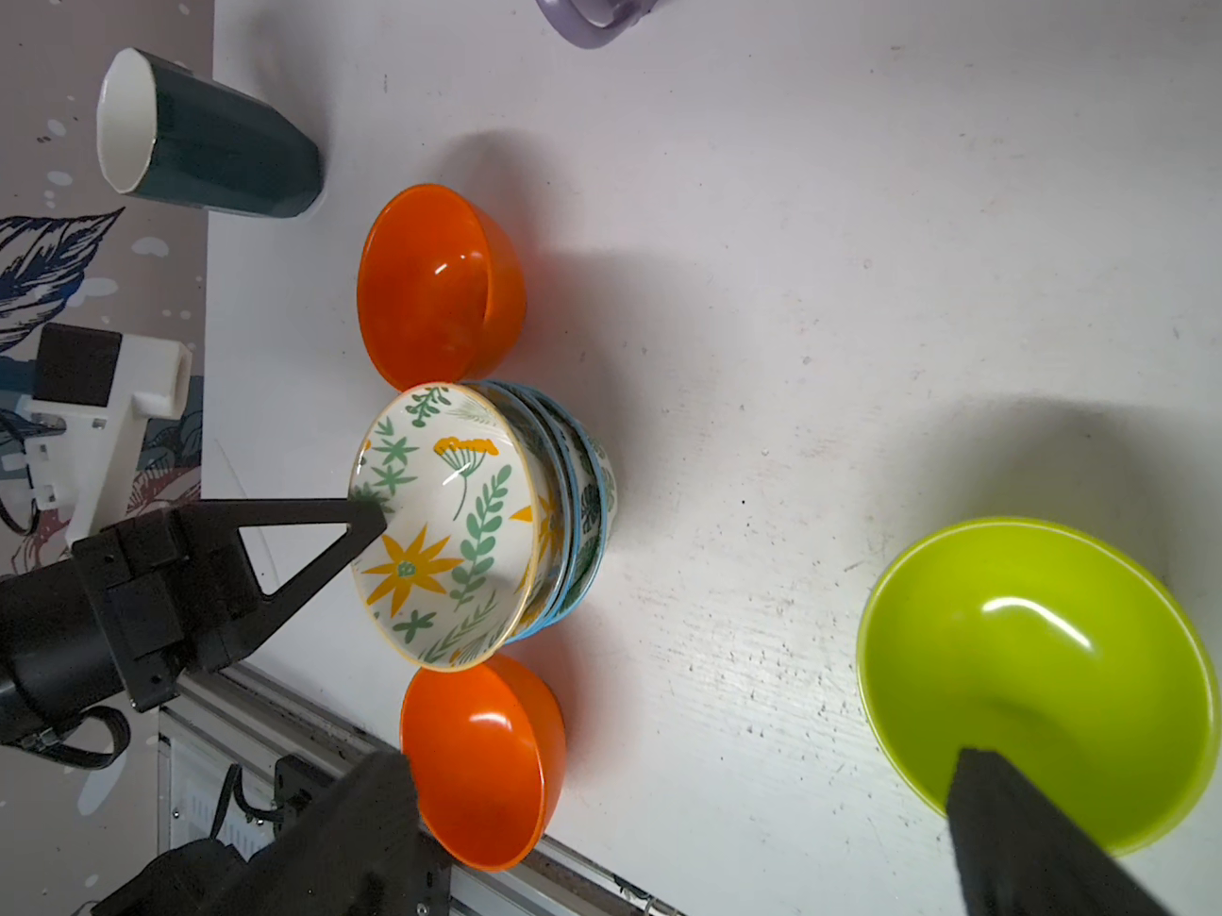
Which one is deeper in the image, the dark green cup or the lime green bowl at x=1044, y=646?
dark green cup
